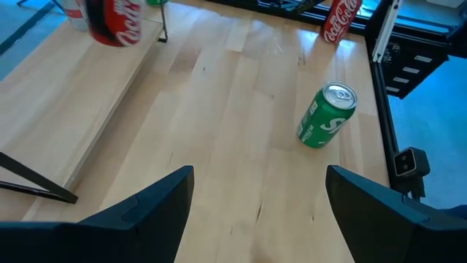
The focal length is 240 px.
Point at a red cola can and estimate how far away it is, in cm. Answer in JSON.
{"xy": [114, 14], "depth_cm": 28.7}
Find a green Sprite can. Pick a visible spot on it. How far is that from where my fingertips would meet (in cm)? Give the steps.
Where the fingertips would meet: pixel (257, 175), depth ≈ 11.0 cm
Green Sprite can: pixel (331, 109), depth ≈ 35.6 cm
Forward = object depth - fingertip depth = 35.6 - 11.0 = 24.6 cm
Right of the fingertips ≈ 13.5 cm
Down from the fingertips ≈ -5.6 cm
Straight-line distance = sqrt(forward^2 + right^2 + down^2) = sqrt(24.6^2 + 13.5^2 + (-5.6)^2) = 28.6 cm
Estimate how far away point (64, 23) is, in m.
0.50
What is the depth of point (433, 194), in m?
1.43
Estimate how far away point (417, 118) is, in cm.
175.6
